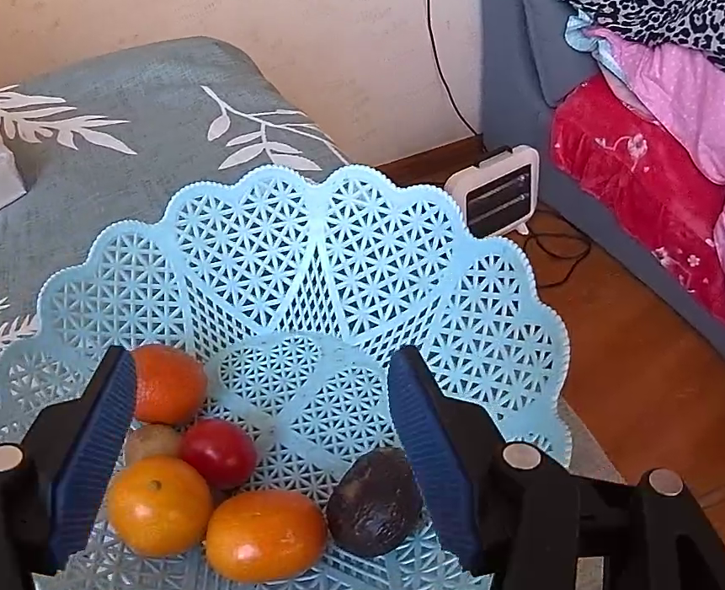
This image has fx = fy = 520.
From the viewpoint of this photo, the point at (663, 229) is 107 cm away.
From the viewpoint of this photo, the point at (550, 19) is 115 cm away.
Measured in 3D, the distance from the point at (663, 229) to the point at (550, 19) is 60 cm.
